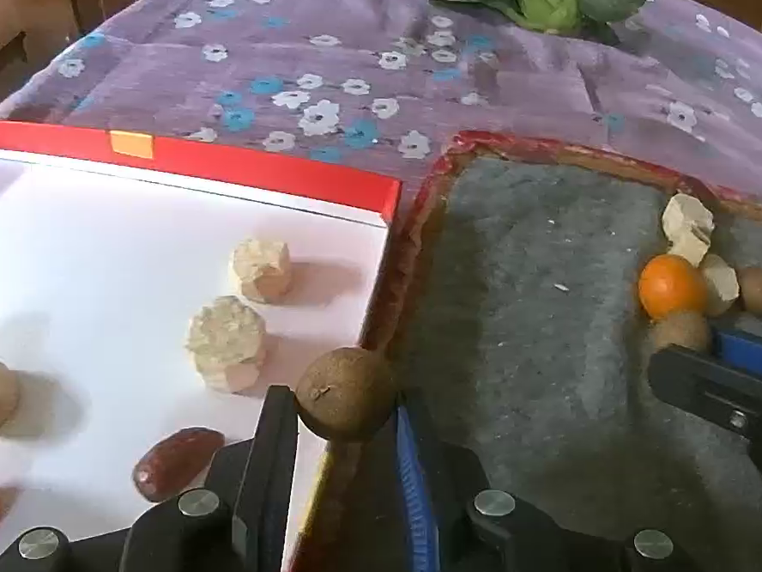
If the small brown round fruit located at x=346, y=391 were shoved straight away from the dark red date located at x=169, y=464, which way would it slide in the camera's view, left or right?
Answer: right
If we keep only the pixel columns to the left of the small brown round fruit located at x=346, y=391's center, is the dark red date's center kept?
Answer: yes
